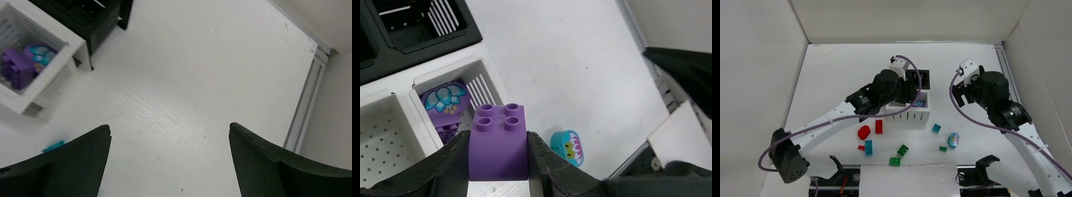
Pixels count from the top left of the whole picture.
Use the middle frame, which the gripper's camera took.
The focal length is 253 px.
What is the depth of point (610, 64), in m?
0.529
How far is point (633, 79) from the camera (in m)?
0.553
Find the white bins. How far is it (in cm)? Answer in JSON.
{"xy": [406, 97], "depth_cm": 22.2}
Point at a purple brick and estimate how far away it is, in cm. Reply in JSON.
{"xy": [498, 142], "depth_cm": 13.4}
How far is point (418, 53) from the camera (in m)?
0.234
